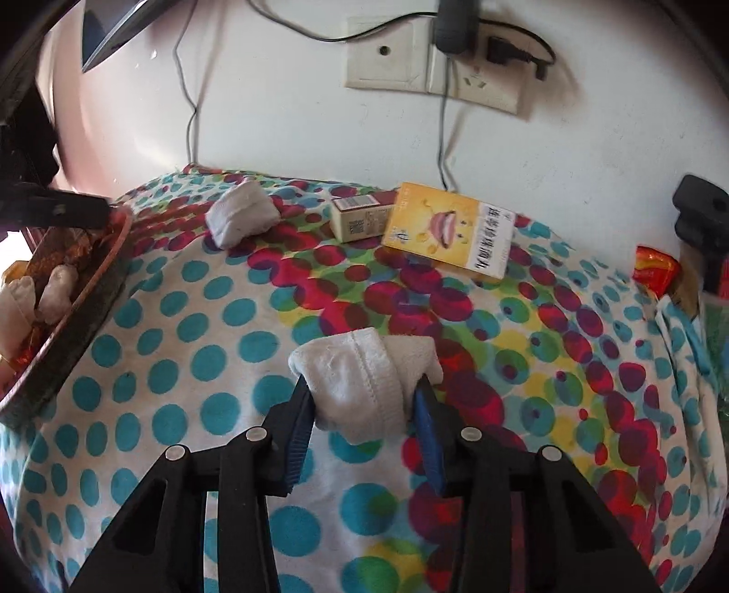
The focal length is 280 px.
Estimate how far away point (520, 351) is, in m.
0.164
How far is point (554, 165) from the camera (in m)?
0.209
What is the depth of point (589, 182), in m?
0.199
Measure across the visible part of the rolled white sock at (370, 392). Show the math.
True size ≈ 4.8 cm
Endpoints: (357, 330), (381, 440)
Size in pixels = √((381 − 357)² + (440 − 330)²) = 113 px
